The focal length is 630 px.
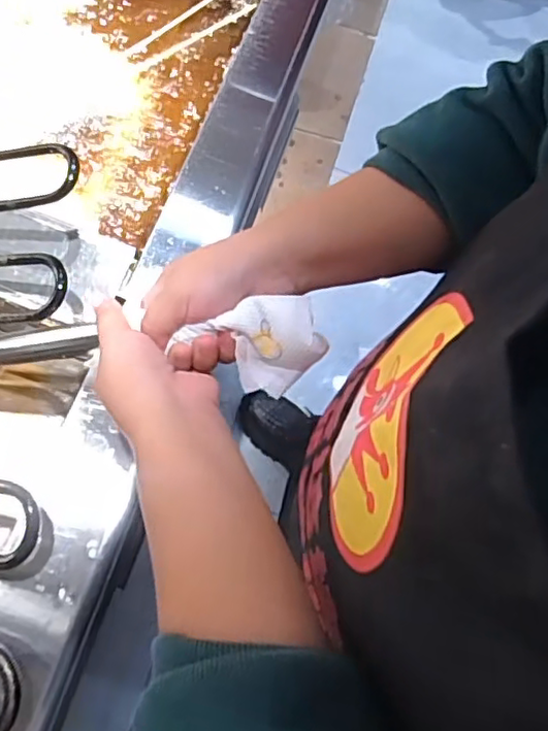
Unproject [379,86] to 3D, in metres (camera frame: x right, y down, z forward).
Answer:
(0.289, -0.764, 1.624)

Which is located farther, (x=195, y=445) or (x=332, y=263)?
(x=332, y=263)

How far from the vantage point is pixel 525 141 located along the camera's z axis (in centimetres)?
34.3

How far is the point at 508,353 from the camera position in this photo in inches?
7.07

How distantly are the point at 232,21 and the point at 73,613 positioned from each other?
2.188 ft

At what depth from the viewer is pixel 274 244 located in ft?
1.254

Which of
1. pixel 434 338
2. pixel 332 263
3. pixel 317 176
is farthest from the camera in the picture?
pixel 317 176

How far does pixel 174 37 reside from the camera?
713mm

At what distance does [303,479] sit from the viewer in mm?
414

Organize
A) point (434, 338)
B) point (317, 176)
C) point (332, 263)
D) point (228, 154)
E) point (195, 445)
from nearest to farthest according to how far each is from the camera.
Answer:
point (434, 338), point (195, 445), point (332, 263), point (228, 154), point (317, 176)

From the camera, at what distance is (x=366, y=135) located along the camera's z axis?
1.561 m

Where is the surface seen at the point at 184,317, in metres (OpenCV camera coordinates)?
(-0.056, -0.033, 0.384)

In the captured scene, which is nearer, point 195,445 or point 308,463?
point 195,445

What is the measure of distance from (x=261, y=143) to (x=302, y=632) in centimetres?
46.2

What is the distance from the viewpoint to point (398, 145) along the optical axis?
0.380m

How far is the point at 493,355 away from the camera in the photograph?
18.4 centimetres

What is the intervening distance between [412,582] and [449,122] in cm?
25.7

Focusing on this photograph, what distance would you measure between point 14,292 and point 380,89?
1.401m

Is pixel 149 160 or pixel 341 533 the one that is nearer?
pixel 341 533

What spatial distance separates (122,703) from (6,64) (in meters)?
1.071

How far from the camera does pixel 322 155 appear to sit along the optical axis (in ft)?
5.043

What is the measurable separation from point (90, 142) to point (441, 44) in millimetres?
1473

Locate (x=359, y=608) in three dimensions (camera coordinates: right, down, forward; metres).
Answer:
(0.030, 0.090, 0.295)
